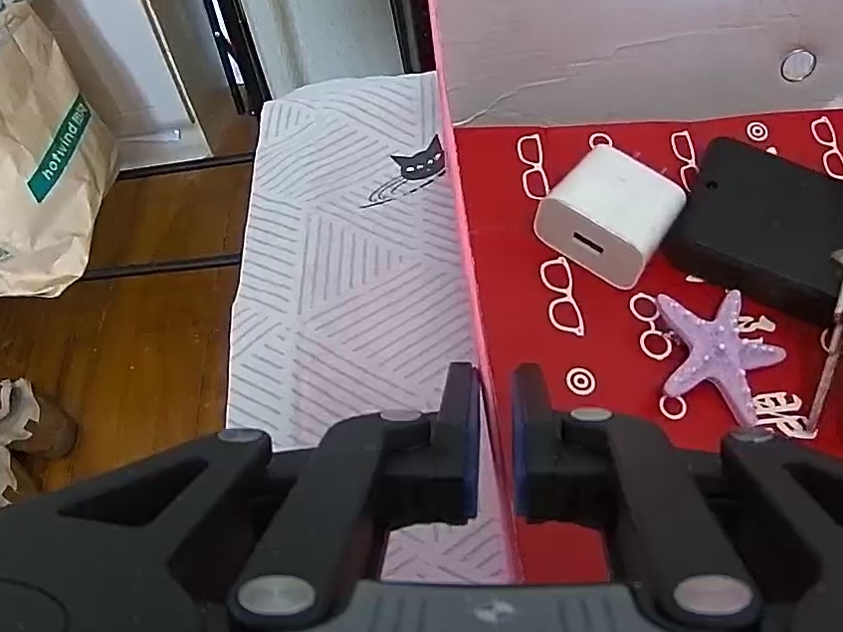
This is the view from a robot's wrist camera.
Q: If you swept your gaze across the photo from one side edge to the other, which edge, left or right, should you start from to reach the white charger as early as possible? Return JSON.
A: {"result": "right"}
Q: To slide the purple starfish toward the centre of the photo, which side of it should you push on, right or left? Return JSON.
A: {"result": "right"}
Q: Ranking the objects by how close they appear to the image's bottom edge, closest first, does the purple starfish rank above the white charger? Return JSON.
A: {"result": "yes"}
